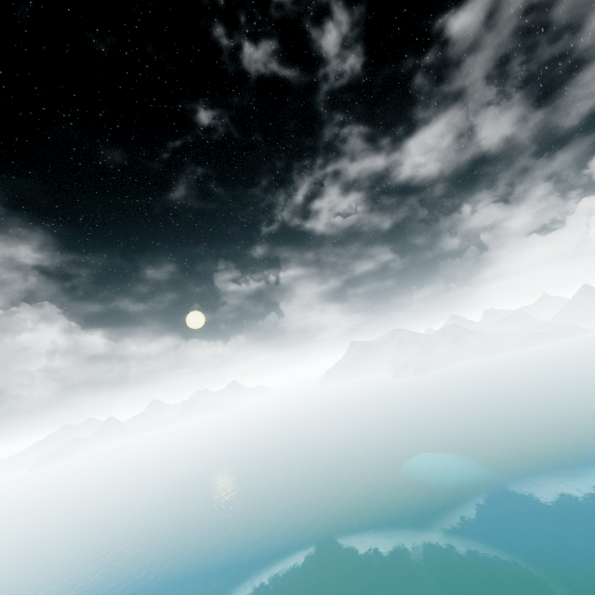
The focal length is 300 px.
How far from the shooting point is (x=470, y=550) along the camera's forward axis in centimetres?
5941

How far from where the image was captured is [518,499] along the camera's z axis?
66688 mm

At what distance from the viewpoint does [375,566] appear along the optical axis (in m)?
61.8

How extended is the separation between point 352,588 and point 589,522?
152ft

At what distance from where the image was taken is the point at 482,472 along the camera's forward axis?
3017 inches

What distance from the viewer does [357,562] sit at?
64438 mm

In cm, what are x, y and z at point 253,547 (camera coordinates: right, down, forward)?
(-1135, 6414, 7644)

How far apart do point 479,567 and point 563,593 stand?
1306cm

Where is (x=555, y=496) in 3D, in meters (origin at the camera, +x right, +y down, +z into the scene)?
(54.25, 41.94, 62.56)

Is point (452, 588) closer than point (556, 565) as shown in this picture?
No

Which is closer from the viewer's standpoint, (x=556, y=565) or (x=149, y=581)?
(x=556, y=565)

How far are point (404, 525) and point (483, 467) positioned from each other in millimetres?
26691

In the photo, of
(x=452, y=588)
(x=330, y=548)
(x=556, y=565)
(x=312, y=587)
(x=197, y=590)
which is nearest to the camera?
(x=556, y=565)

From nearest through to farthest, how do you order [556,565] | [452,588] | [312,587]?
[556,565] < [452,588] < [312,587]

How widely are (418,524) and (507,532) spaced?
18.8 m

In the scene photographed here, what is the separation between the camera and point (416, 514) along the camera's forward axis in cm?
7669

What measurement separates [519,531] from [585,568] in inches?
575

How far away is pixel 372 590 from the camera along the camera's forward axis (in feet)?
182

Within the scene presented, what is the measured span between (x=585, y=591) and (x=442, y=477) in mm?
35694

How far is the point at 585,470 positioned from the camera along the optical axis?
67438mm

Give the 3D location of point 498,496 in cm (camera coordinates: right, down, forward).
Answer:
(4702, 4659, 6950)

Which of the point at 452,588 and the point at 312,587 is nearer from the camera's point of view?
the point at 452,588

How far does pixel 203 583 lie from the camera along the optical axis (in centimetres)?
6969
